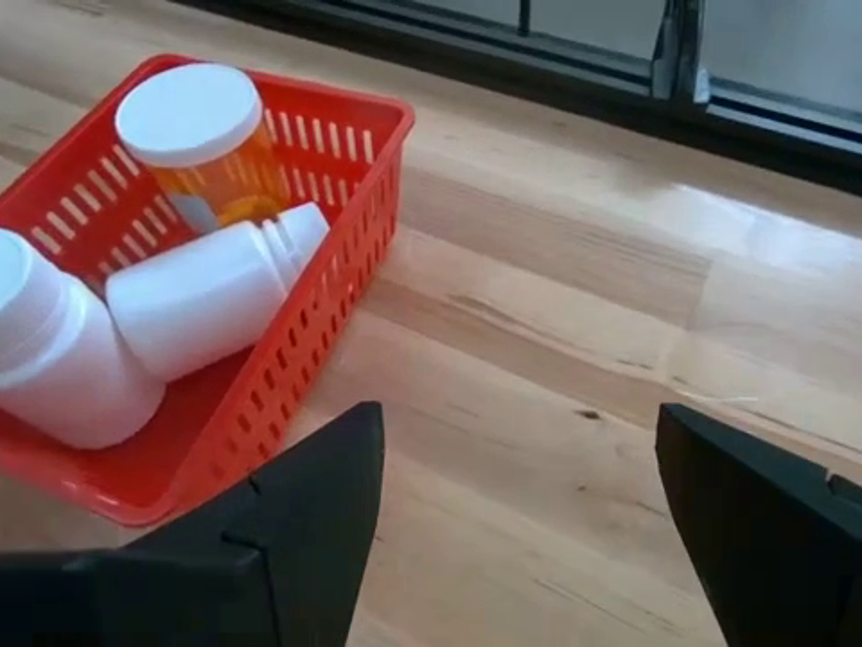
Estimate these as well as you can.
To approach the bottle at x=2, y=320 from its side facing toward the gripper, should you come in from the left or right, in the camera's view? Answer: Right
Would the bottle at x=2, y=320 be right of centre in a horizontally flipped copy of this image? Answer: Yes
